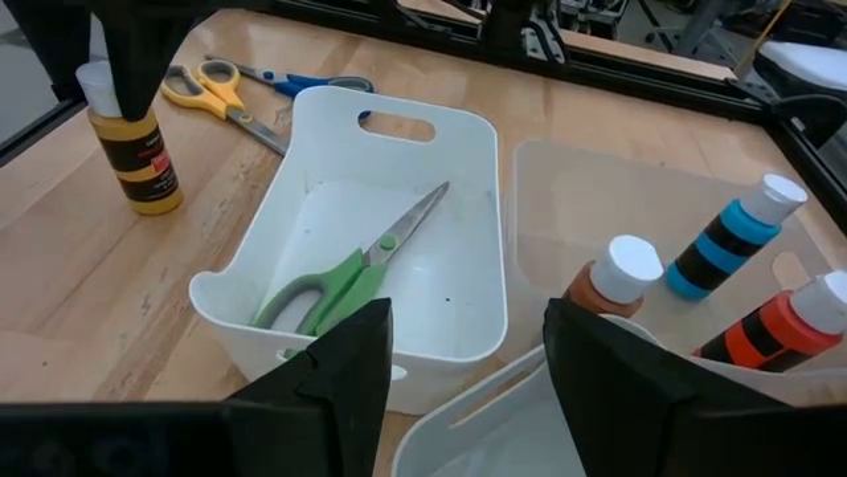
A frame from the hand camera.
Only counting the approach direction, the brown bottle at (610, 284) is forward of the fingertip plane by 0.09 meters.
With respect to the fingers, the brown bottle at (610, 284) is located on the right.
